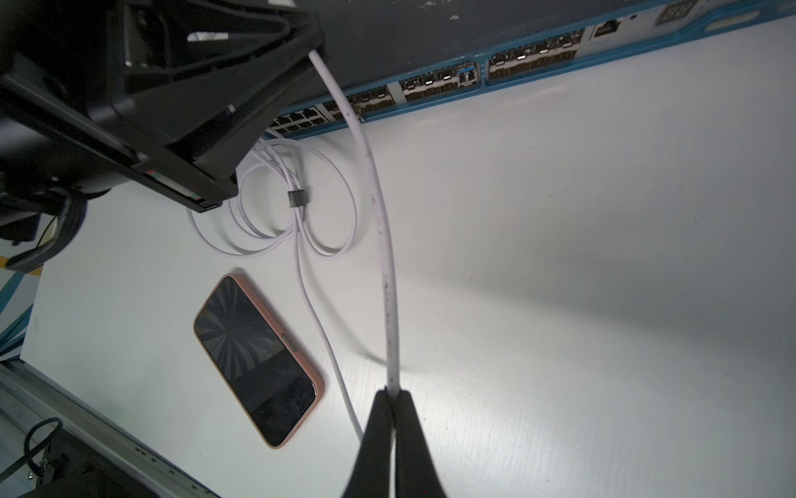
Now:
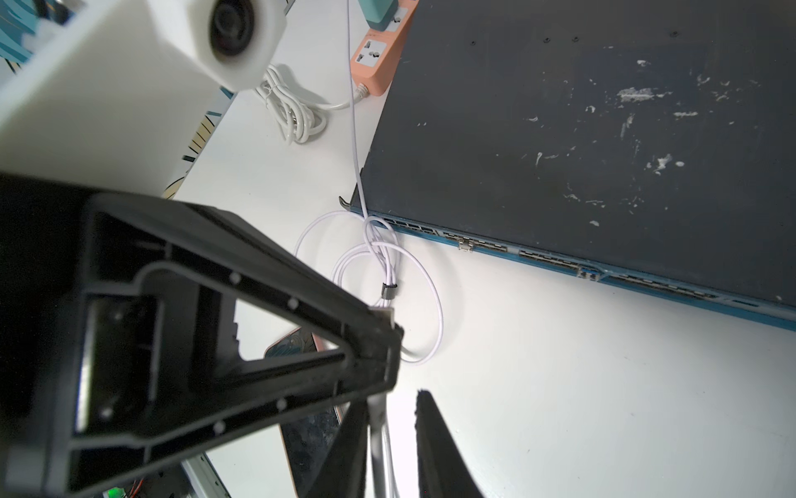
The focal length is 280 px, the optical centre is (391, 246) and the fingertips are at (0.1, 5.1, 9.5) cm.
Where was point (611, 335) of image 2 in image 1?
[511, 134]
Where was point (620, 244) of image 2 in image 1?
[481, 23]
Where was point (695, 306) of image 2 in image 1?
[574, 69]
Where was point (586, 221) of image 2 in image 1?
[447, 19]
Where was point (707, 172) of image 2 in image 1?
out of view
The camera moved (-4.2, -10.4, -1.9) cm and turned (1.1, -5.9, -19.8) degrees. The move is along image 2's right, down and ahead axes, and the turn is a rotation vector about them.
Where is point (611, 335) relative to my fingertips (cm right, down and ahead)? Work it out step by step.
Same point in image 1: (511, 134)
Lens distortion: small, but non-square pixels can throw off triangulation
Depth by eye ≈ 22.6 cm
Right of the camera ≈ 17.8 cm
Down from the camera ≈ 6.7 cm
Offset = (right, down, depth) - fingertips = (17.8, 6.7, 22.6) - (0.1, 5.1, 9.5) = (17.7, 1.6, 13.1) cm
Between the fingers? no
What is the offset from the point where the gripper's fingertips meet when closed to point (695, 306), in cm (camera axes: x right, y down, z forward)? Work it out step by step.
Same point in image 1: (574, 69)
Lens distortion: small, but non-square pixels can throw off triangulation
Depth by eye ≈ 21.1 cm
Right of the camera ≈ 23.0 cm
Down from the camera ≈ 4.2 cm
Offset = (right, down, depth) - fingertips = (23.0, 4.2, 21.1) - (0.1, 5.1, 9.5) = (22.9, -0.9, 11.6) cm
Between the fingers? no
